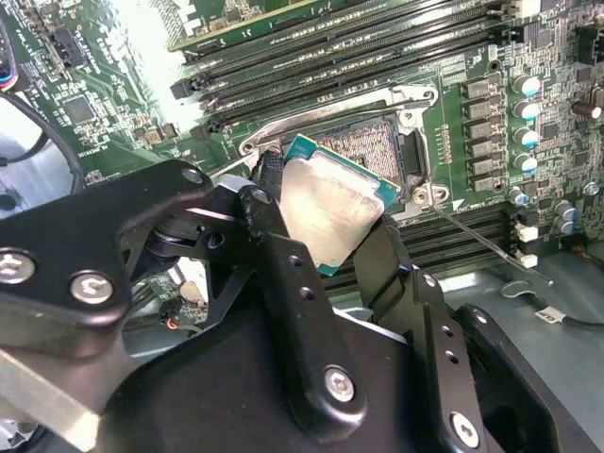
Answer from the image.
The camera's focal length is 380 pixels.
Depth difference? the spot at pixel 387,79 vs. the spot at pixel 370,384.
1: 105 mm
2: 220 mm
1
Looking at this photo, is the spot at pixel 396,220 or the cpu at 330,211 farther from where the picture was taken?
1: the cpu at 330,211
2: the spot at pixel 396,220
2
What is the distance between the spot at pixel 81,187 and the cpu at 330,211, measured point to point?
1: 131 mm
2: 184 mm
1
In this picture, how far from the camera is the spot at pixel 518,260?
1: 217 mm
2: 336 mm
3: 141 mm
1
